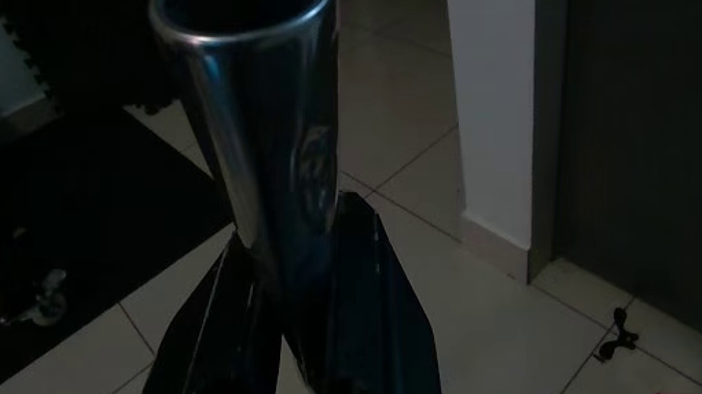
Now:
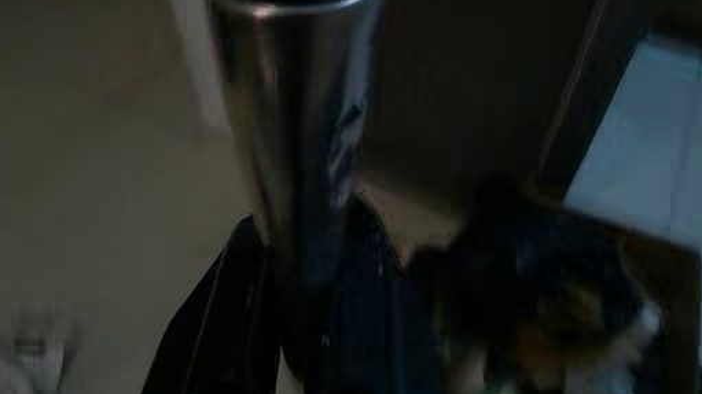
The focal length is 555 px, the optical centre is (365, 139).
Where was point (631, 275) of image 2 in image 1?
out of view
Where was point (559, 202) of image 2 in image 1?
out of view
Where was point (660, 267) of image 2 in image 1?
out of view
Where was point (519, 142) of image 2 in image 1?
out of view
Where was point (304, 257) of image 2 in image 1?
on the gripper
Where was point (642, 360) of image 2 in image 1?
out of view
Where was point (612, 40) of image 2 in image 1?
out of view
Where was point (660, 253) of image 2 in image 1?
out of view
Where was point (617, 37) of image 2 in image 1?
out of view
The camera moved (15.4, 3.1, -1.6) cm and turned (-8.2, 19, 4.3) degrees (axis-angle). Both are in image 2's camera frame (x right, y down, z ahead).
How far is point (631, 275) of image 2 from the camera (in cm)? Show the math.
Same point in image 1: out of view, so can't triangulate
Depth ≈ 74.5 cm
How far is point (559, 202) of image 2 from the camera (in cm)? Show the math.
Same point in image 1: out of view, so can't triangulate
Depth ≈ 79.5 cm
